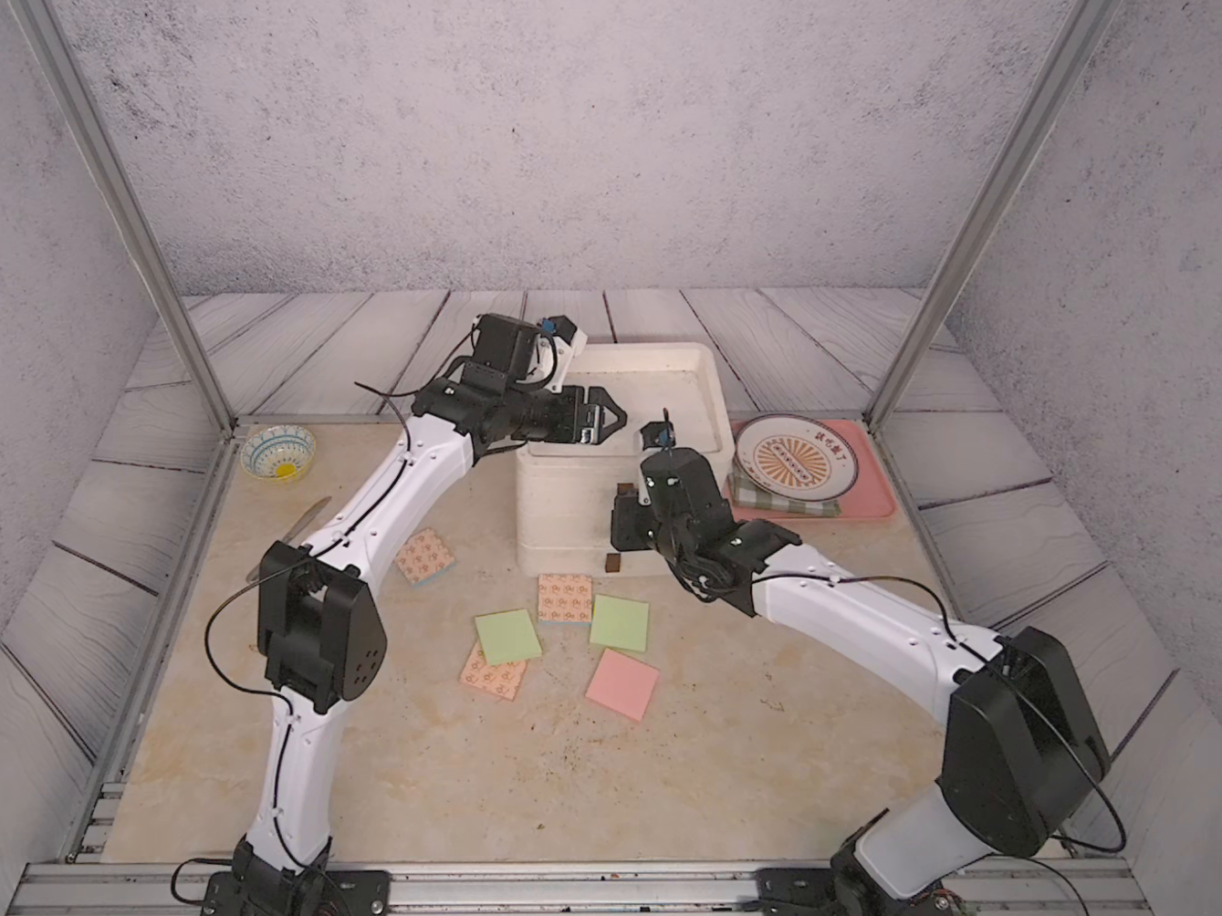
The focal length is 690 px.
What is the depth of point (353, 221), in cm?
99.8
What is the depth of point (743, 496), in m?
1.104
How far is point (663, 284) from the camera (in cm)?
107.9
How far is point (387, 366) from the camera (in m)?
1.195
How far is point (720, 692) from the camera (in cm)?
91.7
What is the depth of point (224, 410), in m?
1.245
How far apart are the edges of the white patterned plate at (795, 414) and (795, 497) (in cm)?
16.1
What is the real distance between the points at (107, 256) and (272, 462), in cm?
38.6
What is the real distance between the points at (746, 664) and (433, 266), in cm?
73.4
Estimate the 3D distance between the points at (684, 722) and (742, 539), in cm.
36.1
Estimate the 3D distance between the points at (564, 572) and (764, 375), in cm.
52.7
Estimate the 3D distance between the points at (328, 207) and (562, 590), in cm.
64.5
